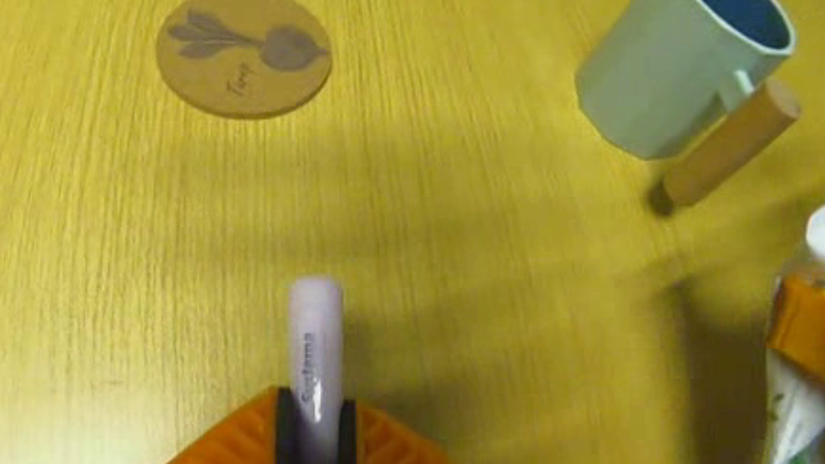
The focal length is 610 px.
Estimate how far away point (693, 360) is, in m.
0.237
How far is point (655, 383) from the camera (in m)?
0.230
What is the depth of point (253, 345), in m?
0.210
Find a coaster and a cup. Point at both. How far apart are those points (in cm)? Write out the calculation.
Coaster: pixel (245, 59), depth ≈ 28.3 cm
Cup: pixel (700, 35), depth ≈ 21.8 cm
Difference in the image plane ≈ 19.8 cm
Depth difference = 28.3 - 21.8 = 6.5 cm
Distance = sqrt(difference in the image plane^2 + depth difference^2) = sqrt(19.8^2 + 6.5^2) = 20.8 cm
